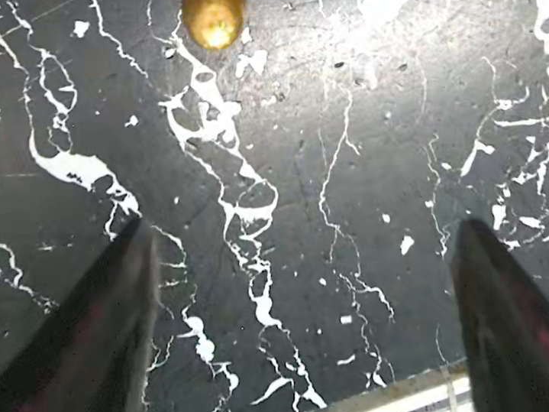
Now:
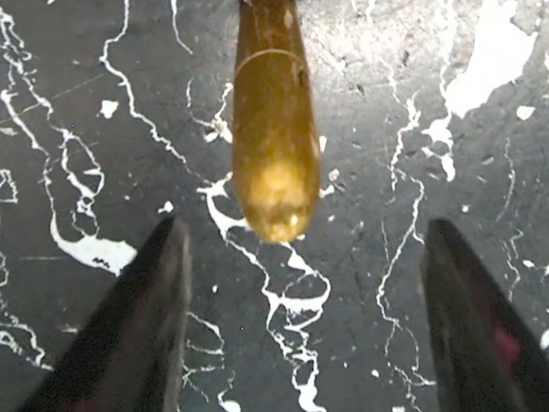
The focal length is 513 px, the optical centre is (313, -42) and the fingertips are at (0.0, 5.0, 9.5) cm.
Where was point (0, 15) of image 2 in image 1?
out of view
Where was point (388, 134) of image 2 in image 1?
[318, 47]
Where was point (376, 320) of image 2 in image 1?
[320, 227]
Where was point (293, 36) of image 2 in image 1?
out of view
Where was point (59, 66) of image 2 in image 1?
out of view
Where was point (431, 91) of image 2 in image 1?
[351, 7]
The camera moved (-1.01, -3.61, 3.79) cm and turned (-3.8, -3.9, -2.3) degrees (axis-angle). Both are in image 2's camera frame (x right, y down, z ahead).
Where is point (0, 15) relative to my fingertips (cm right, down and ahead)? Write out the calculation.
In image 1: out of view, so can't triangulate
Depth by eye ≈ 14.9 cm
Right of the camera ≈ -9.1 cm
Down from the camera ≈ 1.5 cm
Offset = (right, down, depth) - fingertips = (-9.1, 1.5, 14.9) - (0.0, 5.0, 9.5) = (-9.1, -3.5, 5.4) cm
Is that point where the fingertips would close? no
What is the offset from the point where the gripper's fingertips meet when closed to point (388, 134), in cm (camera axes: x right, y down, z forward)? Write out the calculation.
In image 1: (318, 47)
Lens distortion: small
Corrected for the turn = (318, 47) rotated by (3.8, 3.9, 2.3) degrees = (350, 13)
Parallax in y = 13 - 134 = -121 px
Pixels from centre = 13 - (-42) = 55 px
Depth = (focal length × move down - pixels from centre × move ahead) / parallax = (513 × (-3.61) - 55 × 3.79) / (-121) = (-1851.93 - 208.45) / (-121) = -2060.38 / (-121) = 17.0 cm
Right of the camera ≈ 2.5 cm
Down from the camera ≈ 5.5 cm
Offset = (right, down, depth) - fingertips = (2.5, 5.5, 17.0) - (0.0, 5.0, 9.5) = (2.5, 0.5, 7.5) cm
Is that point where the fingertips would close? no
